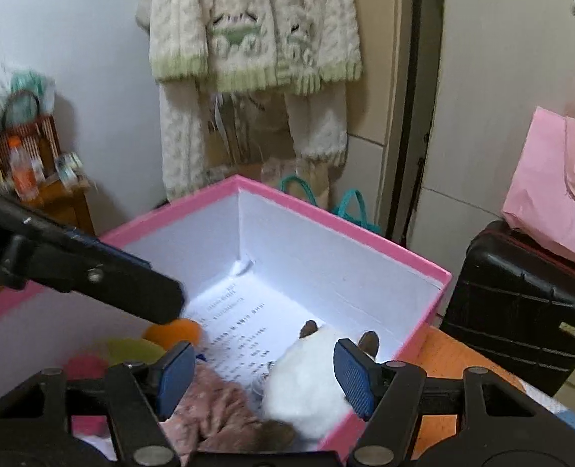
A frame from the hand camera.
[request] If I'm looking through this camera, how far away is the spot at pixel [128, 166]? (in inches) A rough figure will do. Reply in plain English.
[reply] Seen from the camera, the spot at pixel [128, 166] lies at a depth of 54 inches.
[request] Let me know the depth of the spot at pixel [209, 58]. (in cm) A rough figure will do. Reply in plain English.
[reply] Relative to the camera, the spot at pixel [209, 58] sits at a depth of 76 centimetres.
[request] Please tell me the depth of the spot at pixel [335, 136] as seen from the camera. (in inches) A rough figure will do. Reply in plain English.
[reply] Seen from the camera, the spot at pixel [335, 136] lies at a depth of 45 inches.
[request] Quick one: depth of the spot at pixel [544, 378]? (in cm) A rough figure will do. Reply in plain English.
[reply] Looking through the camera, the spot at pixel [544, 378] is about 63 centimetres away.
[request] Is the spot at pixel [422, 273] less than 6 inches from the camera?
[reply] no
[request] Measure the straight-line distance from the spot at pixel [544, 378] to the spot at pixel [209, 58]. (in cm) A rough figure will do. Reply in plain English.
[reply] Measured point to point, the spot at pixel [544, 378] and the spot at pixel [209, 58] are 102 centimetres apart.
